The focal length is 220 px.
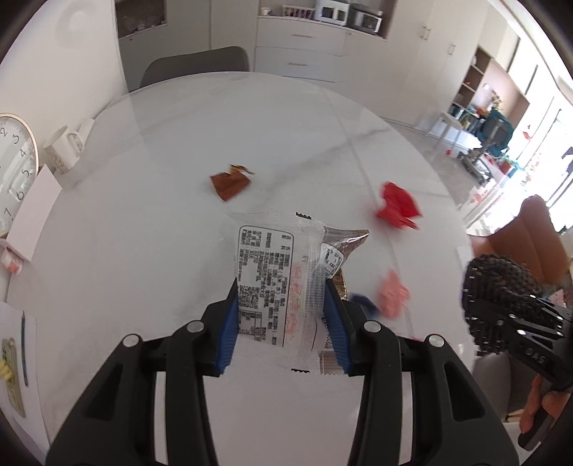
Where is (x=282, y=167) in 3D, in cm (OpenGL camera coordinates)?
(0.1, 11.7, -37.7)

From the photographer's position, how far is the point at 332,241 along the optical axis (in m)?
0.13

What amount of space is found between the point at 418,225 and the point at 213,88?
0.66 metres

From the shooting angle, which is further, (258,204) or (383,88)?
(383,88)

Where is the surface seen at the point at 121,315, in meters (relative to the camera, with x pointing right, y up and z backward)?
(-0.209, -0.105, -0.216)

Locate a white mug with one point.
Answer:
(64, 150)

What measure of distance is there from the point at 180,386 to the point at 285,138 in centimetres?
45.1

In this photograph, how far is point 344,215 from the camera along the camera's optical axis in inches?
13.26

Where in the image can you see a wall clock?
(14, 171)

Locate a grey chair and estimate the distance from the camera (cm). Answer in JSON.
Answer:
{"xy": [197, 64], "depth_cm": 63.5}

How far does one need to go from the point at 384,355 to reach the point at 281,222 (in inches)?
3.22

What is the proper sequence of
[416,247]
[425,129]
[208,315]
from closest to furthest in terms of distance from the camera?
1. [208,315]
2. [416,247]
3. [425,129]

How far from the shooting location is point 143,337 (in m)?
0.21

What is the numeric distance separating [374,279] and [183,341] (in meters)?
0.27

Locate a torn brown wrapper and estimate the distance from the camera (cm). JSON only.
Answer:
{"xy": [229, 182], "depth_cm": 33.3}

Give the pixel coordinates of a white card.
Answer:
(33, 211)

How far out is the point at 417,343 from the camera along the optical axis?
67 mm

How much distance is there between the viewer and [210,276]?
0.864ft

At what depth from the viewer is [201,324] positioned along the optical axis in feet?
0.25

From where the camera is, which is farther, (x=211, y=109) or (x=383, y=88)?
(x=383, y=88)

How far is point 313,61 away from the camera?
60.65 inches

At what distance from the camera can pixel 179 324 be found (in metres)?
0.23

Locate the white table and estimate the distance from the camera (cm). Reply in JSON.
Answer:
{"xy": [143, 215], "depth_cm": 29.7}
